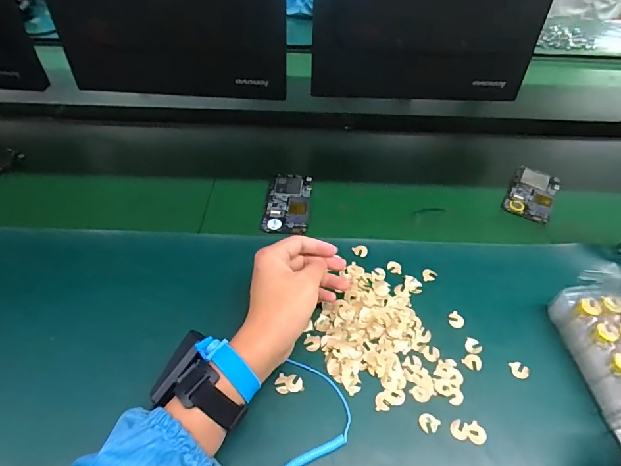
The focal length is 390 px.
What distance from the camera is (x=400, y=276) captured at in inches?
19.23

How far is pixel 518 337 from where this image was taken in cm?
44.1

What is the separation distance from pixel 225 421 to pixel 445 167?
2.866 ft

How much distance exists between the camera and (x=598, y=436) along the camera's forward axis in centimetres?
37.3

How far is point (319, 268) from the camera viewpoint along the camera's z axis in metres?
0.407

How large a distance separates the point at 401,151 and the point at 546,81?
0.349m

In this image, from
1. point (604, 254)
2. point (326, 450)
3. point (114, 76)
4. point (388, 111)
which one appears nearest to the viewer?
point (326, 450)

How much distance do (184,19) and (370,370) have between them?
70.4 cm

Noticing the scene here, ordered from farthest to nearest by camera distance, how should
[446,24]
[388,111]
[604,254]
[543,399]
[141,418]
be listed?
[388,111]
[446,24]
[604,254]
[543,399]
[141,418]

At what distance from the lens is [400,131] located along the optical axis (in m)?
0.981

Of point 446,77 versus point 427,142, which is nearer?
point 446,77

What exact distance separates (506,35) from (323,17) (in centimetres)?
29.6

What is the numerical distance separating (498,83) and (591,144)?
1.089 ft

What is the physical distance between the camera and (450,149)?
99.0cm

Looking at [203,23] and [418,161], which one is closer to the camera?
[203,23]

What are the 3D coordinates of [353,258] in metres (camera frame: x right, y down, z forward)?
(0.056, 0.033, 0.503)

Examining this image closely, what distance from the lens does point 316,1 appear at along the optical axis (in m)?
0.591

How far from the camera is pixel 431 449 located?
14.34 inches

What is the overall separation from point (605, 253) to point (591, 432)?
0.247 meters

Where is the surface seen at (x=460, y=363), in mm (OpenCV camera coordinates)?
(163, 141, 417)

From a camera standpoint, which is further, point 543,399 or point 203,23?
point 203,23

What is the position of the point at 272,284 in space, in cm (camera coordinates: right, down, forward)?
(-3.7, 4.9, 36.8)

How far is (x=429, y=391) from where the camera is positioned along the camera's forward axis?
1.294 ft
